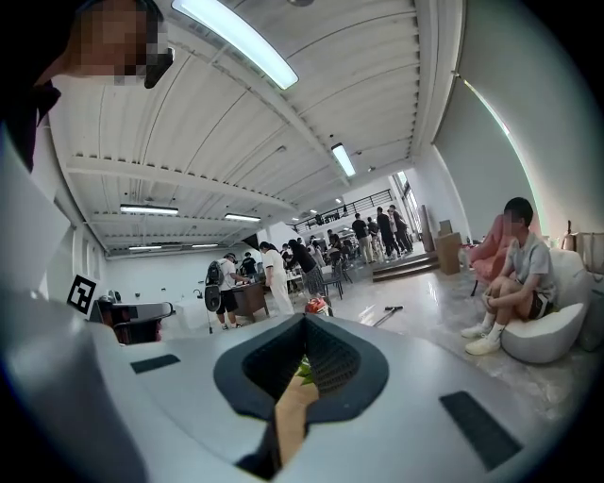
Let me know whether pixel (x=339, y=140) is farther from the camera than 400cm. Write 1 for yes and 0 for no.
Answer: 0
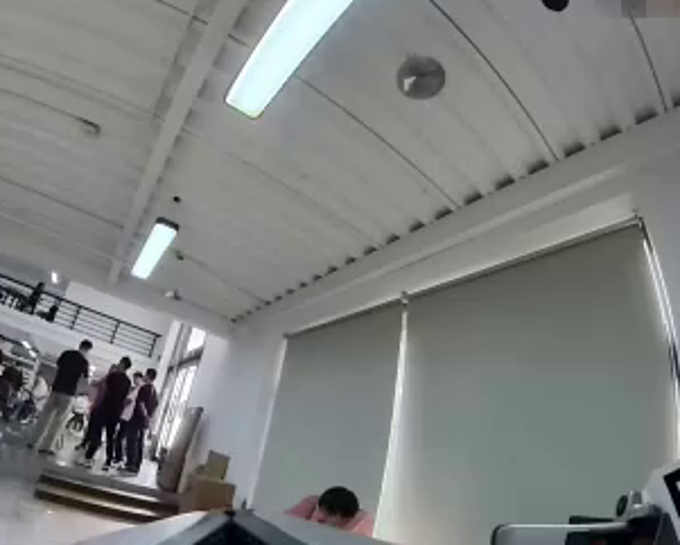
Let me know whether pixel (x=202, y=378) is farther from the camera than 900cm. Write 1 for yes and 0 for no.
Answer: 0
